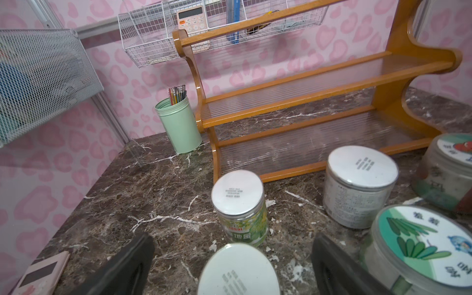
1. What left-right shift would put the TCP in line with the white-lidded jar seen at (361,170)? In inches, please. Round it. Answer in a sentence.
The TCP must translate sideways to align with the white-lidded jar seen at (361,170), by 7 inches right.
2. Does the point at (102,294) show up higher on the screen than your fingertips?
No.
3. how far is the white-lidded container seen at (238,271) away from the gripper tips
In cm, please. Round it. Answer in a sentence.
From the fingertips, the distance to the white-lidded container seen at (238,271) comes to 9 centimetres.
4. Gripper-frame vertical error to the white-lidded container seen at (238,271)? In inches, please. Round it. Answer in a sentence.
For the arm to point straight at the white-lidded container seen at (238,271), its up/down shift in the gripper frame is 3 inches down.
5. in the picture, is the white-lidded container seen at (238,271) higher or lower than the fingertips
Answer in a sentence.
In the picture, the white-lidded container seen at (238,271) appears lower than the fingertips.
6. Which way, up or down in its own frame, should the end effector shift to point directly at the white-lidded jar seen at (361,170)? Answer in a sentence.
In the gripper frame, pointing straight at the white-lidded jar seen at (361,170) requires the gripper to move down.
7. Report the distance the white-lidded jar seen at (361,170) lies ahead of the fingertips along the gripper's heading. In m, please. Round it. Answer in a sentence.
Only counting the approach direction, the white-lidded jar seen at (361,170) is forward of the fingertip plane by 0.13 metres.
